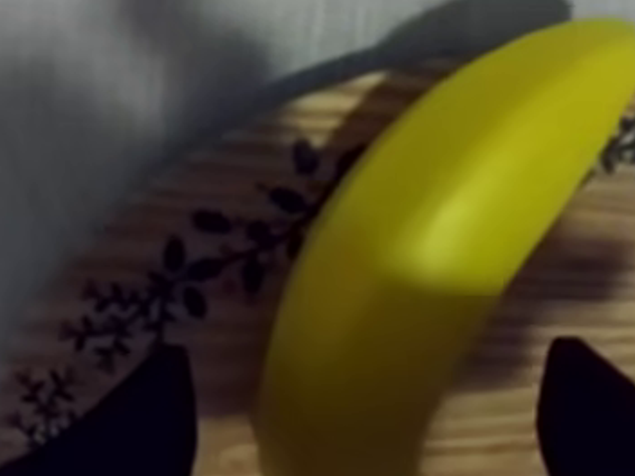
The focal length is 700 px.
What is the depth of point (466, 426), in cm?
17.8
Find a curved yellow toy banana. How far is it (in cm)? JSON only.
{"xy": [457, 217], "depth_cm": 11.3}
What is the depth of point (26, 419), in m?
0.157
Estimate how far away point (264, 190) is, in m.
0.144
